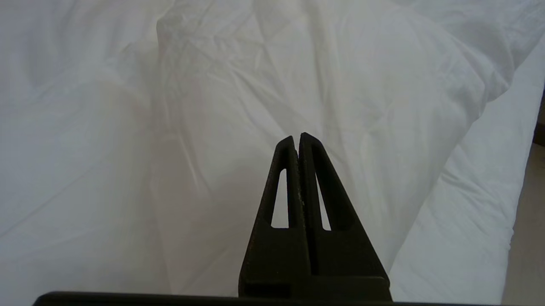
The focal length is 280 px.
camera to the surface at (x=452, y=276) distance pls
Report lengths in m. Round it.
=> approximately 0.30 m
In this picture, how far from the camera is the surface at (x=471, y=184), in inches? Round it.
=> approximately 15 in
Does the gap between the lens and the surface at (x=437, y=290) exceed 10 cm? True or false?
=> true
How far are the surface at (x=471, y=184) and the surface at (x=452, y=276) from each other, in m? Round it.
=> approximately 0.14 m
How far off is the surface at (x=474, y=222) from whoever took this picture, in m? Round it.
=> approximately 0.34 m
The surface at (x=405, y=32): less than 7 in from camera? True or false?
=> false
